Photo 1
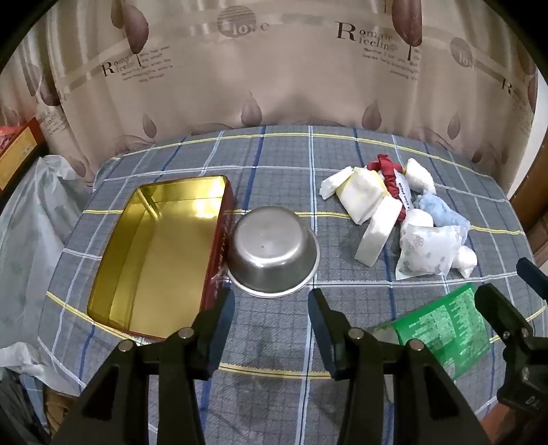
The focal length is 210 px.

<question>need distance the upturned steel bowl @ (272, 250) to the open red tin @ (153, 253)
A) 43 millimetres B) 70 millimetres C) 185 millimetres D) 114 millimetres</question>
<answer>C) 185 millimetres</answer>
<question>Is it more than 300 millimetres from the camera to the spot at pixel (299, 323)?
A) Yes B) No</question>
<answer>B) No</answer>
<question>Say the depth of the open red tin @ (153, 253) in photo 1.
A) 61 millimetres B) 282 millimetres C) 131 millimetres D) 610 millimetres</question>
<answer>B) 282 millimetres</answer>
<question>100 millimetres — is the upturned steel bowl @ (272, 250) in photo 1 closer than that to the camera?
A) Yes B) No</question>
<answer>B) No</answer>
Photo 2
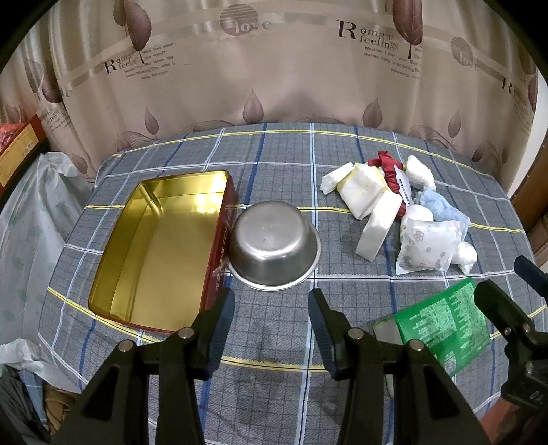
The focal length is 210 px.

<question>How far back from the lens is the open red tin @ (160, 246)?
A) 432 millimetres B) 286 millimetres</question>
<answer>B) 286 millimetres</answer>
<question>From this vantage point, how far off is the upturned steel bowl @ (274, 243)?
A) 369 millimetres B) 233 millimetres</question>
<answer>B) 233 millimetres</answer>
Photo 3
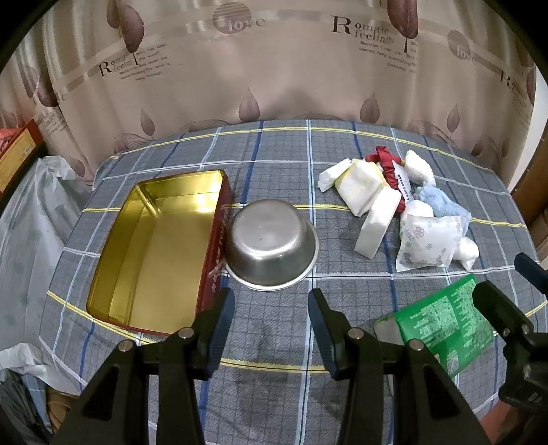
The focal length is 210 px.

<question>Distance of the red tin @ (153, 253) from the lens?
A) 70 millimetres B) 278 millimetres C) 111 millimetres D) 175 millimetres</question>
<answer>B) 278 millimetres</answer>
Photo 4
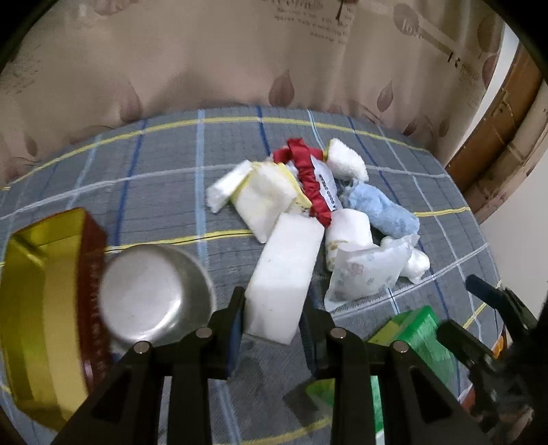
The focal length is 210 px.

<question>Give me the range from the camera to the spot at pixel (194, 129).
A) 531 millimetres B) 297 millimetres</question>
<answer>B) 297 millimetres</answer>
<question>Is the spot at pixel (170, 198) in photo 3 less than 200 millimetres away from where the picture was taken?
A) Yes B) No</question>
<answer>B) No</answer>
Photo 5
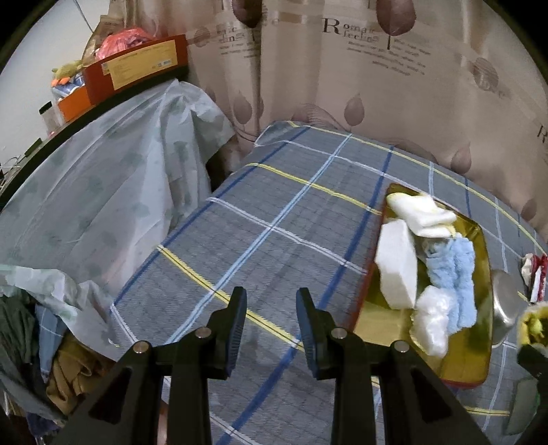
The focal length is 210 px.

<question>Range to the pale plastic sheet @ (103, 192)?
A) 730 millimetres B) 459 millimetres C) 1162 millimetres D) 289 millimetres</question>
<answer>B) 459 millimetres</answer>
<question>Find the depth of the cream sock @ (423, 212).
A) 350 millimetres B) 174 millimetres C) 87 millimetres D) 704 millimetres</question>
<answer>B) 174 millimetres</answer>
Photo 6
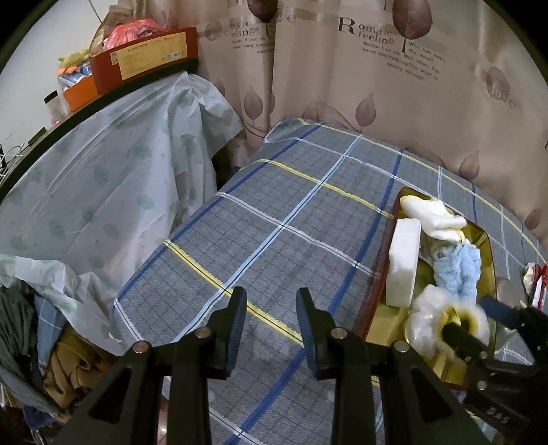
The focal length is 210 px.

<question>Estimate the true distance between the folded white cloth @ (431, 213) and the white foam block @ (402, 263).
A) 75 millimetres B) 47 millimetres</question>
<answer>A) 75 millimetres</answer>
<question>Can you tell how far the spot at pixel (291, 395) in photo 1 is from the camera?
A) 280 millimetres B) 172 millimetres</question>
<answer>B) 172 millimetres</answer>
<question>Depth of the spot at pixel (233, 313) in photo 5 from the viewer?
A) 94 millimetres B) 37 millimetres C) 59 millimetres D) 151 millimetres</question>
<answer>A) 94 millimetres</answer>
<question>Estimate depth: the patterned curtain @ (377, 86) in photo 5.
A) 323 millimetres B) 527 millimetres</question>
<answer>A) 323 millimetres</answer>
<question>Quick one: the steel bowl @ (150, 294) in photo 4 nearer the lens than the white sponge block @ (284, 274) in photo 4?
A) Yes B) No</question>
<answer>B) No</answer>
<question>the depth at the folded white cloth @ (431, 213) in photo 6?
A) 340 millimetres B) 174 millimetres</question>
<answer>B) 174 millimetres</answer>
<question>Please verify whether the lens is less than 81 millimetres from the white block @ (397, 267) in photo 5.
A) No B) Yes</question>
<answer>A) No</answer>
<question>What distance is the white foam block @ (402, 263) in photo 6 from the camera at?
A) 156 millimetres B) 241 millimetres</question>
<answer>A) 156 millimetres</answer>
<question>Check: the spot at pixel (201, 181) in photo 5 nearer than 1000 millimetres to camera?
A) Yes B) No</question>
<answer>A) Yes</answer>
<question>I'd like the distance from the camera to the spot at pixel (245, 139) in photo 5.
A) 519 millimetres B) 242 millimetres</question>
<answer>A) 519 millimetres</answer>
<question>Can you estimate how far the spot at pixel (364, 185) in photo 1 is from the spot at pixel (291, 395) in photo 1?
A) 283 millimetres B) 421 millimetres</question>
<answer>A) 283 millimetres</answer>
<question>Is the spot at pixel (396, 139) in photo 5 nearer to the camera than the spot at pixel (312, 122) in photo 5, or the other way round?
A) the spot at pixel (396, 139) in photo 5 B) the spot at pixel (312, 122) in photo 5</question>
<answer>A) the spot at pixel (396, 139) in photo 5</answer>
